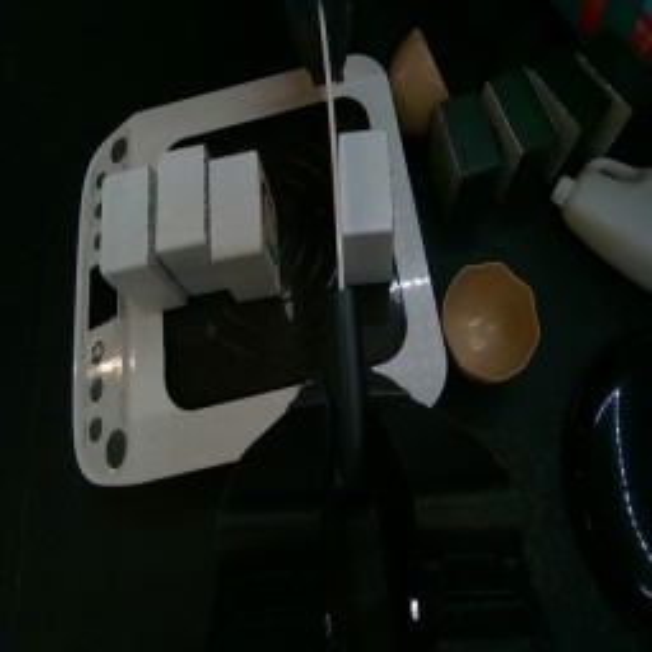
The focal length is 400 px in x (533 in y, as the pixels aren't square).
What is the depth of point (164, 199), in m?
0.17
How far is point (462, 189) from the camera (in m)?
0.20
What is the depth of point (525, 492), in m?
0.18
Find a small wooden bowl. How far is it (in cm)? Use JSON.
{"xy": [492, 314], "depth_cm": 19.9}
